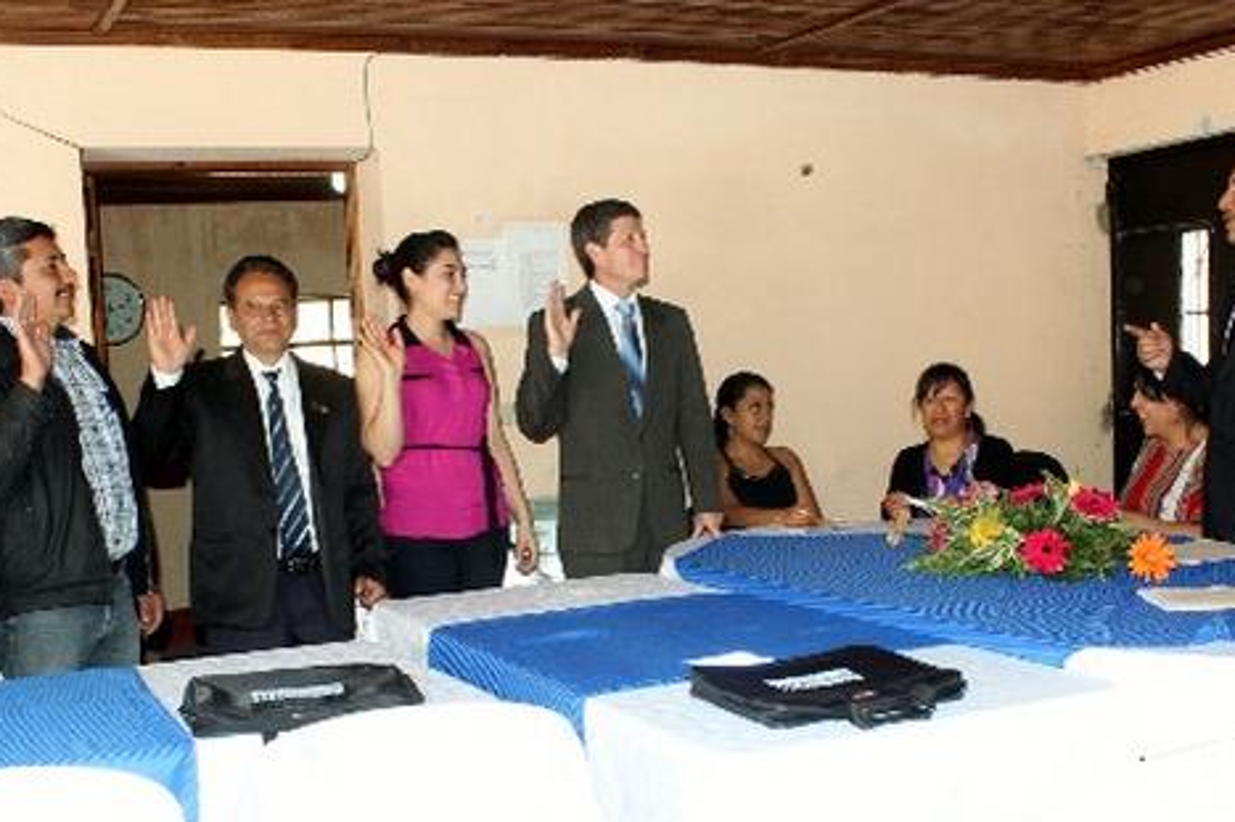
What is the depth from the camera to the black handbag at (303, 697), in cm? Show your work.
Opposite edges: (179, 713), (420, 689)
Real size parallel to the image plane ≈ 34.3 cm
Size in pixels = √((420 − 179)² + (713 − 689)²) = 242 px
Focal length ≈ 1590 px
Depth = focal length × real size ÷ size in pixels = 1590 × 34.3 ÷ 242 = 225.4 cm
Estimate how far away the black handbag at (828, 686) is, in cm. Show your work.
Opposite edges: (689, 686), (966, 686)
Real size parallel to the image plane ≈ 37.0 cm
Size in pixels = 966 − 689 = 277 px
Depth = focal length × real size ÷ size in pixels = 1590 × 37.0 ÷ 277 = 212.4 cm
